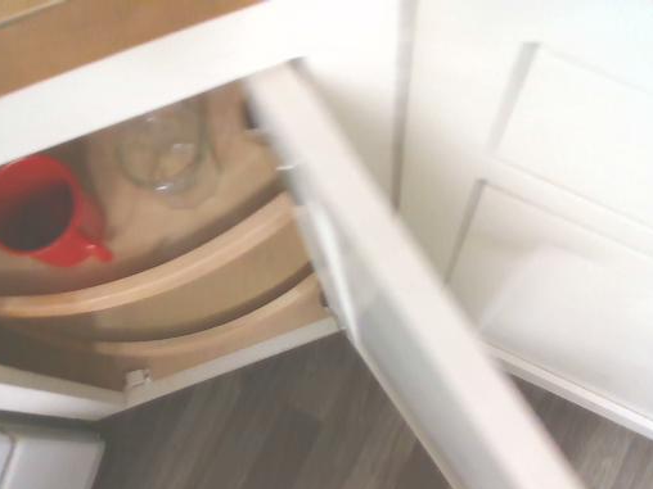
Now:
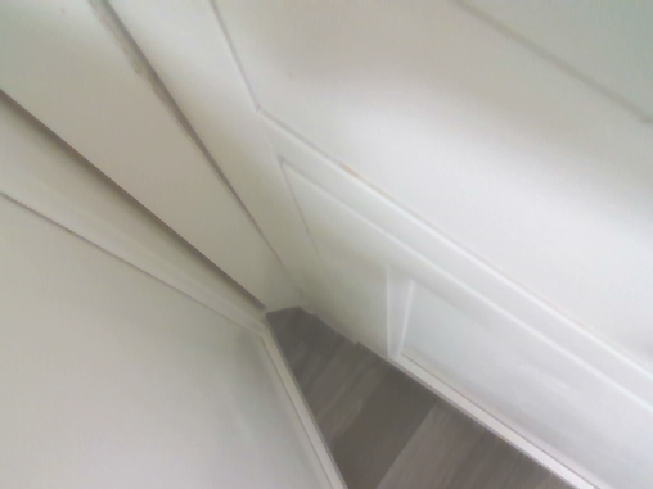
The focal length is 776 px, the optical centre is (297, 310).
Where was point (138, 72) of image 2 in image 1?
[386, 146]
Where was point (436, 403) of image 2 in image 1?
hidden
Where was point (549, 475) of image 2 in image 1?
[601, 423]
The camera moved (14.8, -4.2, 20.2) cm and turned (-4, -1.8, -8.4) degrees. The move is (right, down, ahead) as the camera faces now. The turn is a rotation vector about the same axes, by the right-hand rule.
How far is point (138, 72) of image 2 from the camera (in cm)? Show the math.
Same point in image 1: (386, 146)
Lens distortion: small
With the camera's turn undone = (386, 146) rotated by (4, 1.8, 8.4) degrees = (440, 105)
Shift in x = 440 - 138 = 302 px
Pixels from centre = 440 - 297 = 143 px
Depth = (focal length × move right - pixels from centre × move ahead) / shift = (776 × 14.8 - 143 × 20.2) / 302 = (11484.8 - 2888.6) / 302 = 8596.2 / 302 = 28.5 cm
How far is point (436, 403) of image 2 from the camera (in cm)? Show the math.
Same point in image 1: hidden, so can't triangulate
Depth by eye ≈ 90.2 cm
